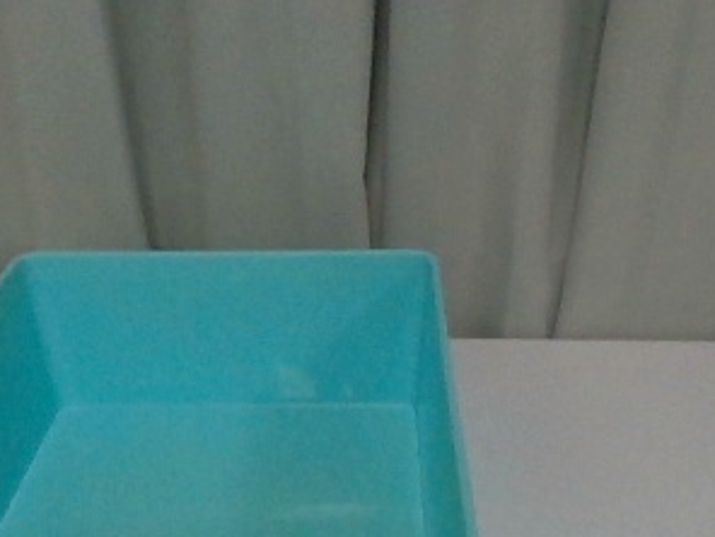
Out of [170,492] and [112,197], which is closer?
[170,492]

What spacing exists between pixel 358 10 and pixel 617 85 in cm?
15.5

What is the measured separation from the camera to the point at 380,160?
1.968ft

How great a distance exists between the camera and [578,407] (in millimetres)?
612

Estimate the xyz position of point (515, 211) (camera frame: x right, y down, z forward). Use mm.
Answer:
(99, -35, 606)

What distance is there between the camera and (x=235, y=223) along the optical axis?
24.03 inches

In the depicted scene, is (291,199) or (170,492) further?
(291,199)

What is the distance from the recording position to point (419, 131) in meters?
0.587

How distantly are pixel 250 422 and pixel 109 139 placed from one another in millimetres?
187

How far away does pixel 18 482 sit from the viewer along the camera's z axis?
0.521 metres

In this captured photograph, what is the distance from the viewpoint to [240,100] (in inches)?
22.74

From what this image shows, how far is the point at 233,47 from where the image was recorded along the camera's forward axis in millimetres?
566

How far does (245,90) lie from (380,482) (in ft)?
0.784

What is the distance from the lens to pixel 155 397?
58.8cm

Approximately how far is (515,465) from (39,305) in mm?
292

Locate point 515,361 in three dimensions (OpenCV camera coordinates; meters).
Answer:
(0.110, 0.065, 0.665)

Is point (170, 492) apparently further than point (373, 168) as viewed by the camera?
No

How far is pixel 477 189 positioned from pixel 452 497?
0.924 ft

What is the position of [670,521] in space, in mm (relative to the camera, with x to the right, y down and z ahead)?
(168, 135, 501)

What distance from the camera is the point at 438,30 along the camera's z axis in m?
0.557

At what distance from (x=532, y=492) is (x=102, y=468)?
24.2 cm
